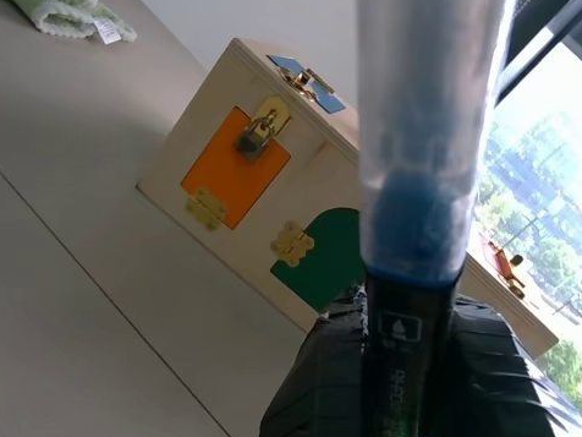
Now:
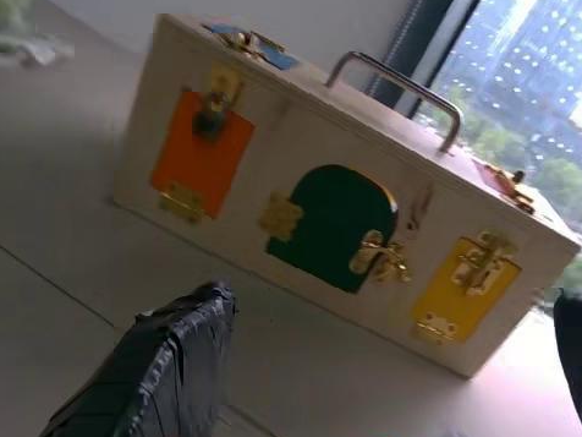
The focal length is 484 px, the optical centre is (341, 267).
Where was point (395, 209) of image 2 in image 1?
hidden
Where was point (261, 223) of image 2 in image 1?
[273, 245]
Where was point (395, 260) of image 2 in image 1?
hidden
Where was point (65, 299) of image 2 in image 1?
[82, 275]
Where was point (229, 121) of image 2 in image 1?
[269, 148]
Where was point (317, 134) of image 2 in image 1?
[345, 178]
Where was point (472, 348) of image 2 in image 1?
hidden
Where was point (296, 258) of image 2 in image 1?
[297, 284]
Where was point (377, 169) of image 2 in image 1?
hidden
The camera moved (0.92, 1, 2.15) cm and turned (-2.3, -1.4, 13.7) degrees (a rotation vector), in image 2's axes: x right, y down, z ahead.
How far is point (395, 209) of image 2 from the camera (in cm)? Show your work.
In image 1: hidden, so can't triangulate
Depth ≈ 30.5 cm
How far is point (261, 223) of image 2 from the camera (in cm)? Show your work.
In image 1: (273, 245)
Lens distortion: small
Corrected for the turn = (273, 245) rotated by (2.3, 1.4, -13.7) degrees = (279, 241)
Parallax in x = 279 − 261 = 18 px
Pixels from centre = 279 − 341 = -62 px
Depth = (focal length × move right − pixels from centre × move ahead) ÷ parallax = (484 × 0.92 − (-62) × 2.15) ÷ 18 = (445.28 − (-133.3)) ÷ 18 = 578.58 ÷ 18 = 32.1 cm
